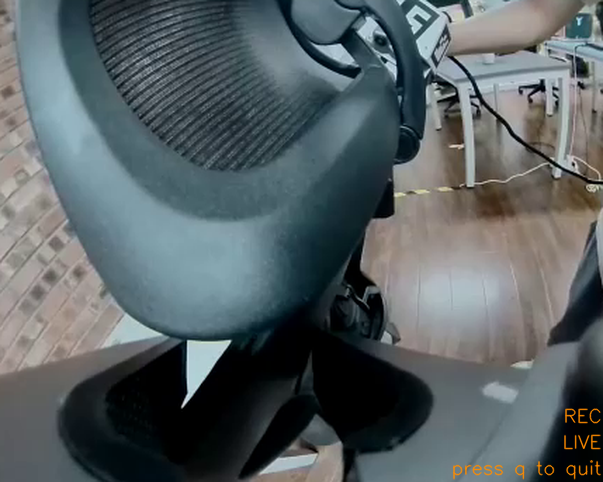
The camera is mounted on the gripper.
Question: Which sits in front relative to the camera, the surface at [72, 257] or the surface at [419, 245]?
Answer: surface at [72, 257]

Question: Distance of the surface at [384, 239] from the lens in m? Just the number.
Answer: 1.44

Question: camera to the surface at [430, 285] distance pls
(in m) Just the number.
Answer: 1.08

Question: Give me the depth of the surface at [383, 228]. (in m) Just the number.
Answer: 1.51

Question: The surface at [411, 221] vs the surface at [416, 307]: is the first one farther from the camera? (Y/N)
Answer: Y

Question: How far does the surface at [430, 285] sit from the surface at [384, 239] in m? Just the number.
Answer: 0.45

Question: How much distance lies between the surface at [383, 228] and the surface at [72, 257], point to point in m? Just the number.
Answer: 1.71

